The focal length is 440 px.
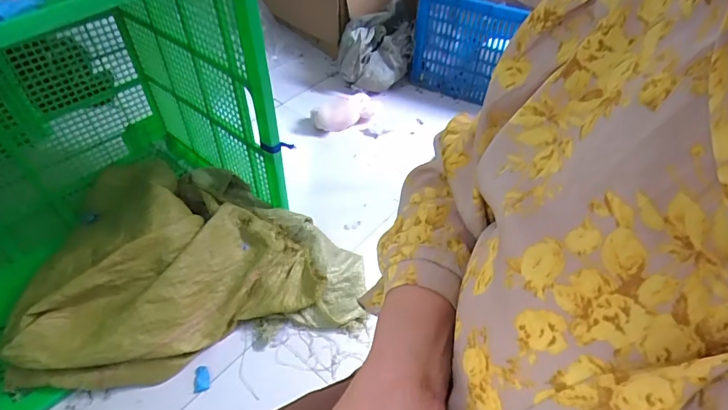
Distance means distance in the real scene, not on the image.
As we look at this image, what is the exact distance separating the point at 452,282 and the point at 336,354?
0.701m

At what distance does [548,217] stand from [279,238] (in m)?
0.858

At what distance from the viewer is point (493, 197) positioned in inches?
9.55

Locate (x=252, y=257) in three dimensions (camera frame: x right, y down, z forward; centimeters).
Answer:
(-25.9, 12.1, 101.8)

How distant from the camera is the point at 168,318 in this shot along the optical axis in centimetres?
87.8

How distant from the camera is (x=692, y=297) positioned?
0.175m

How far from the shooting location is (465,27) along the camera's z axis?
1444 mm

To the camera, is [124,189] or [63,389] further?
[124,189]

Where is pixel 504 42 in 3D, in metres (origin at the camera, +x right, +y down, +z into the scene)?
(0.457, -0.529, 1.418)

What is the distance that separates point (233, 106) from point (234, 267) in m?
0.357

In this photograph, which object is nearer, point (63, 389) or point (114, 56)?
point (63, 389)

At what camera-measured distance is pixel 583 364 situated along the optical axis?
0.189 meters

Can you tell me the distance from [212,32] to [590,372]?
0.865 meters

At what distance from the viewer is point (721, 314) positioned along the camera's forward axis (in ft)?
0.559

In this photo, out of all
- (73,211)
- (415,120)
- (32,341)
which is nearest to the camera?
(32,341)

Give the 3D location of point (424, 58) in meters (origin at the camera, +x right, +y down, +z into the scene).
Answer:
(0.222, -0.537, 1.595)

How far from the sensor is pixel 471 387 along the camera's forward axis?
0.736 feet

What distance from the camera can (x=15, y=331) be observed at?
2.703ft

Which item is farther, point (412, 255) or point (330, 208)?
point (330, 208)

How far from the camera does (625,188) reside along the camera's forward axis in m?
0.190

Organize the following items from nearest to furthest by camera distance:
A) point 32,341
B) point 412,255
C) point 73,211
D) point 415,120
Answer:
point 412,255 → point 32,341 → point 73,211 → point 415,120

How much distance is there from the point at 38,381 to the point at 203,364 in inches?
11.54

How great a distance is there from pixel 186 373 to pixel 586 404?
2.904 ft
